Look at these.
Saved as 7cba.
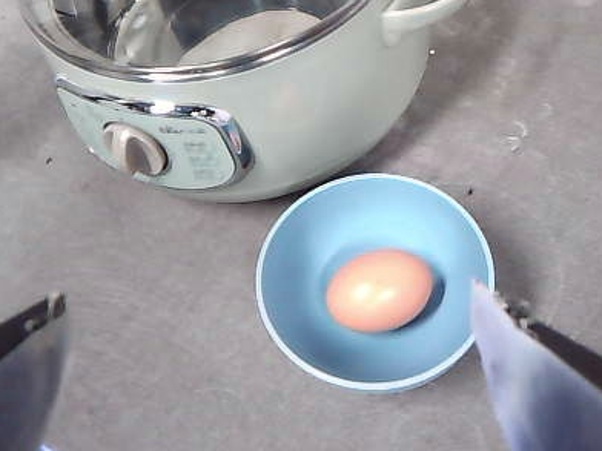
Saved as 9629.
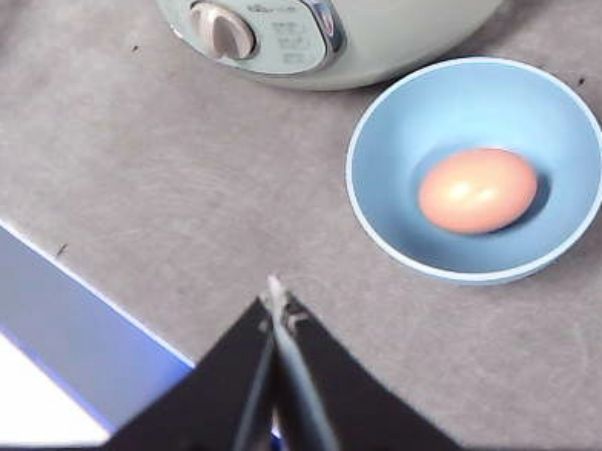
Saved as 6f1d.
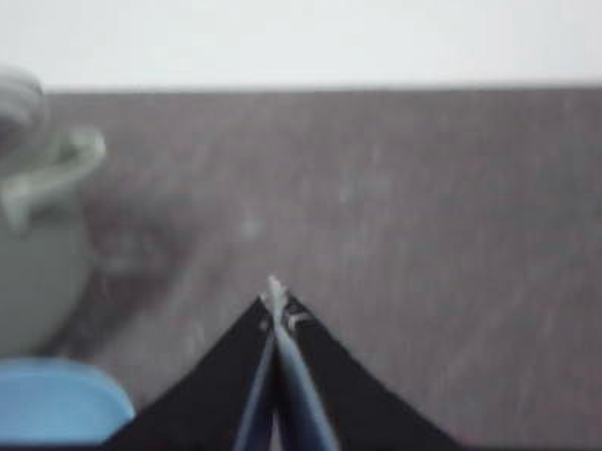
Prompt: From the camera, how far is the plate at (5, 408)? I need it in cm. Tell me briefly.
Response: Estimated at 31.1 cm.

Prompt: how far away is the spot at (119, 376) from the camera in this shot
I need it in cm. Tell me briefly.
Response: The camera is 38.8 cm from the spot at (119, 376).

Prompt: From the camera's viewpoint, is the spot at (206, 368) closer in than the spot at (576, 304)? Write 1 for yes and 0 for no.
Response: 1

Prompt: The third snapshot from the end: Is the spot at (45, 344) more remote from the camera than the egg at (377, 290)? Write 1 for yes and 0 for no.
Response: 0

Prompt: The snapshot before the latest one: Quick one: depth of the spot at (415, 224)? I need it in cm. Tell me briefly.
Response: 37.1 cm.

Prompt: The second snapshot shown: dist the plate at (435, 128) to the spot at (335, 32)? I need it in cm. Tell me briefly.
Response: 7.7 cm or so.

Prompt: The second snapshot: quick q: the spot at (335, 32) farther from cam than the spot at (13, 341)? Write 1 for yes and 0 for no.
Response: 0

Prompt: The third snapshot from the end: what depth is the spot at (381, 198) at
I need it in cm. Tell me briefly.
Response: Somewhere near 39.2 cm.

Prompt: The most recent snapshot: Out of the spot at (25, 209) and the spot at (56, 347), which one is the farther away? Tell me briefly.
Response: the spot at (56, 347)

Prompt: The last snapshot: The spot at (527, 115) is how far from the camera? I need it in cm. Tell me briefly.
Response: The spot at (527, 115) sits about 67.7 cm away.

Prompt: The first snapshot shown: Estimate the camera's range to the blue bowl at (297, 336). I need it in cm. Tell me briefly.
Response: Approximately 36.8 cm.

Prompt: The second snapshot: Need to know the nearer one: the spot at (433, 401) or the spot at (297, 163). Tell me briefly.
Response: The spot at (433, 401) is nearer the lens.

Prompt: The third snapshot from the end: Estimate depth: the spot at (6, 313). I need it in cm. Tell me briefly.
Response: The spot at (6, 313) sits about 44.2 cm away.

